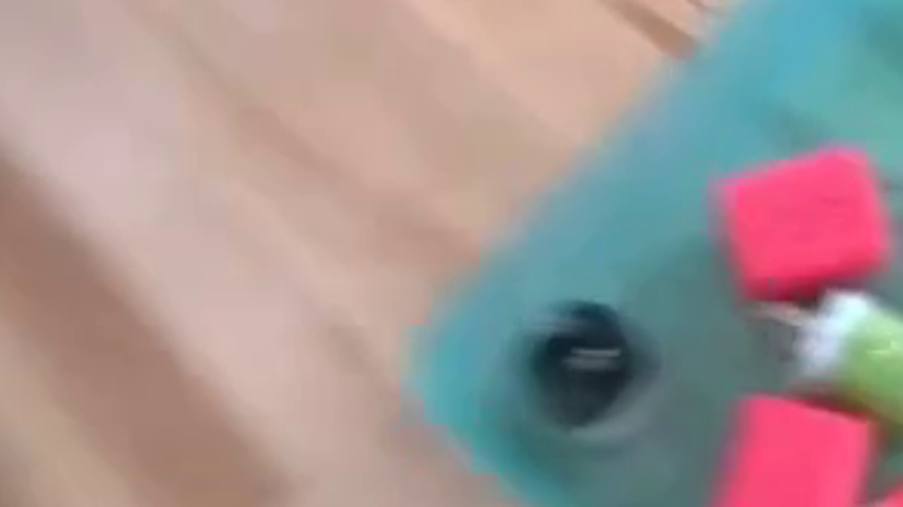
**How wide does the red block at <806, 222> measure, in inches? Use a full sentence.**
A gripper closing on the red block at <806, 222> needs an opening of about 1.6 in.

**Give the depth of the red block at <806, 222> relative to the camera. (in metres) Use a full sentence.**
The estimated depth of the red block at <806, 222> from the camera is 0.251 m.

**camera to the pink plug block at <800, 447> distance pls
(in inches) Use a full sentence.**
The distance between the lens and the pink plug block at <800, 447> is 9.6 in.

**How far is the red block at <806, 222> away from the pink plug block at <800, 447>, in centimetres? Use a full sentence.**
The actual distance between the red block at <806, 222> and the pink plug block at <800, 447> is close to 5.7 cm.

